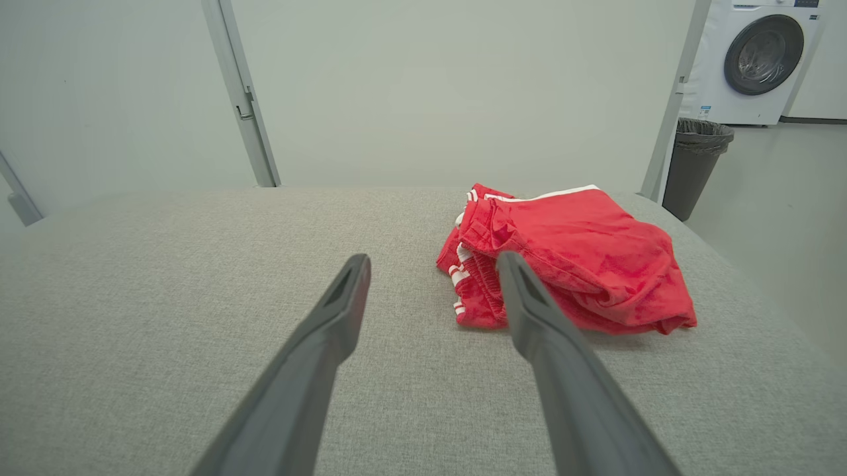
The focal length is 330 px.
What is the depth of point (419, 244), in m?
0.35
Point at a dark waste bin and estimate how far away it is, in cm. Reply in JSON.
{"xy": [704, 137], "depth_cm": 96.1}
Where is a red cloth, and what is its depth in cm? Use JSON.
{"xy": [598, 255], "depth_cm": 23.5}
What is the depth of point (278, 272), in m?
0.32
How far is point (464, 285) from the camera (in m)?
0.27
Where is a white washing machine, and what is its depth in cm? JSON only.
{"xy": [759, 30], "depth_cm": 182.7}
